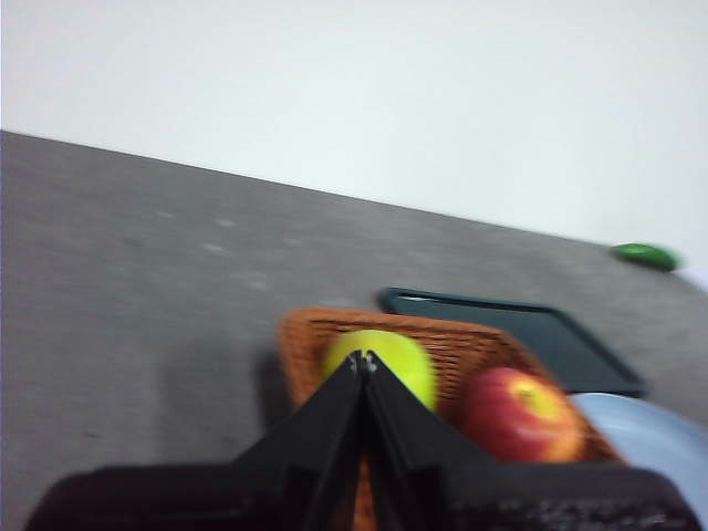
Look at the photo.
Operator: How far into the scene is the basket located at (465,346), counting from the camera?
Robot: Approximately 39.2 cm.
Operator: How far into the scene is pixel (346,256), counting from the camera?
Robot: Approximately 61.4 cm.
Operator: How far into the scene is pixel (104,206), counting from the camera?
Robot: Approximately 53.2 cm.
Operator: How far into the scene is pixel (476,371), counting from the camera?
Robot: Approximately 39.7 cm.
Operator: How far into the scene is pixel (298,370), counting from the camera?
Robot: Approximately 27.8 cm.
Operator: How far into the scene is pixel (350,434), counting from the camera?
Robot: Approximately 10.2 cm.
